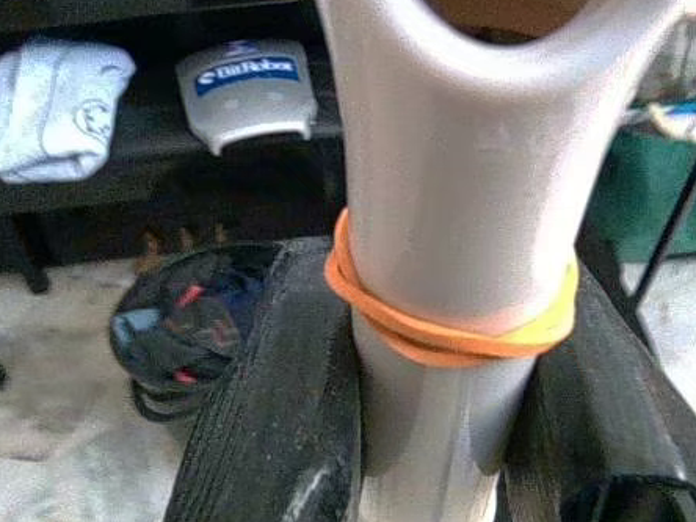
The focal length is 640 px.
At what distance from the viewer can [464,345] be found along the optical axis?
61mm

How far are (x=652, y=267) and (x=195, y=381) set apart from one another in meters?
0.69

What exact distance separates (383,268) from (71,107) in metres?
0.86

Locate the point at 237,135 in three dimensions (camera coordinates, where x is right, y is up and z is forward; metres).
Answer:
(-0.138, 0.157, 0.803)

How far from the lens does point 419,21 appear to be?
59 millimetres

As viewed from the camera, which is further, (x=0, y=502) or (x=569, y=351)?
(x=0, y=502)

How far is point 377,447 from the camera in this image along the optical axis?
0.258 feet

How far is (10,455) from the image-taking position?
3.335 feet

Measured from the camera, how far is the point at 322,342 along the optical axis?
6.8 cm

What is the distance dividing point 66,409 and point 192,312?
1.266ft

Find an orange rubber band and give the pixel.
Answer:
(444, 334)

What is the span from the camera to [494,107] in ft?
0.20

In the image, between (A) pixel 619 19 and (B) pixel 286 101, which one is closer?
(A) pixel 619 19

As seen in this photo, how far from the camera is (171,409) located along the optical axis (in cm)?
80.0

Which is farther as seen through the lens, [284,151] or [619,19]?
[284,151]

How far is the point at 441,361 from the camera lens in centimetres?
6.2

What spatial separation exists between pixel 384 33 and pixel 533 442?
0.149 ft

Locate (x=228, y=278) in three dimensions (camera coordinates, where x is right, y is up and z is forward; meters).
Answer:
(-0.162, -0.023, 0.885)
